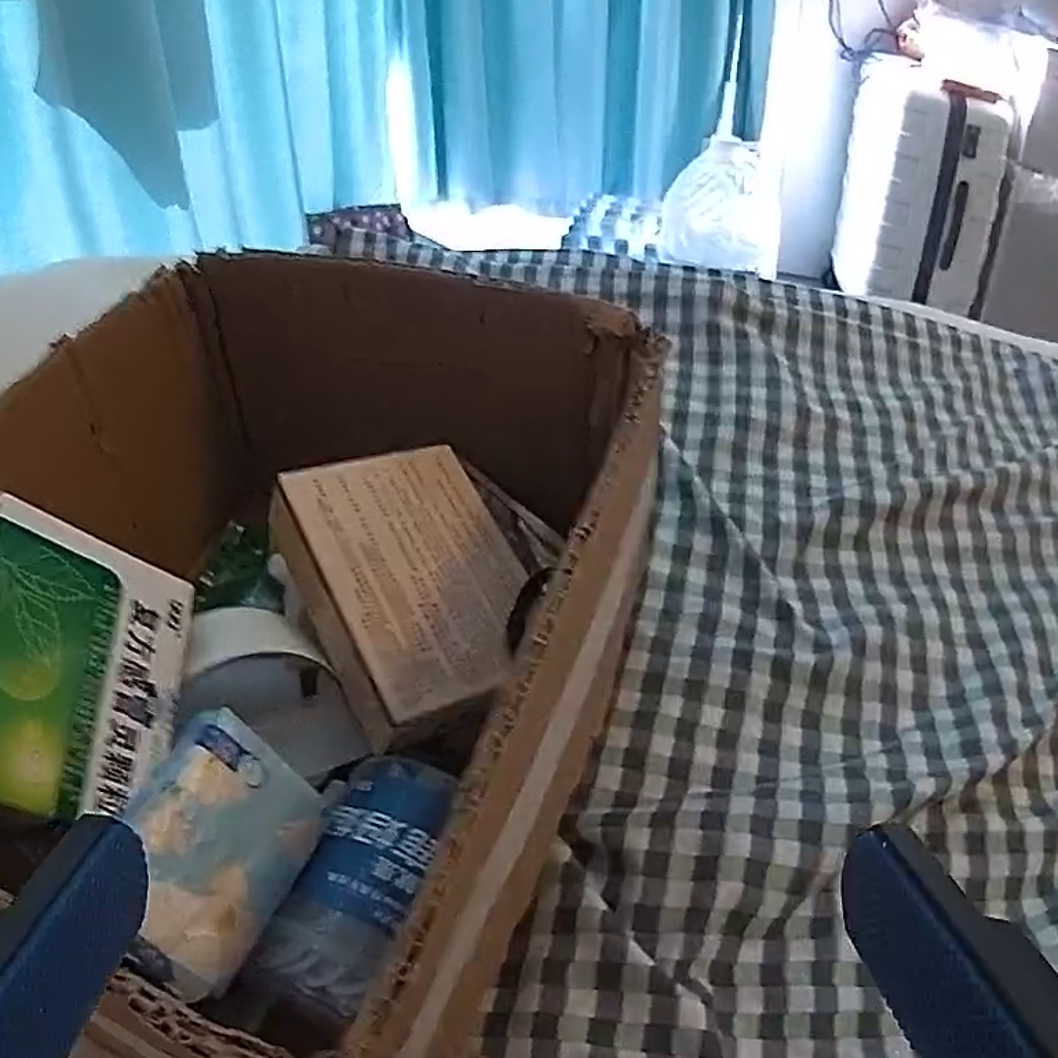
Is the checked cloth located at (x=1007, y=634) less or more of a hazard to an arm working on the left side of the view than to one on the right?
less

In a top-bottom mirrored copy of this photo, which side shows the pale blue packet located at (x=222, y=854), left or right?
left

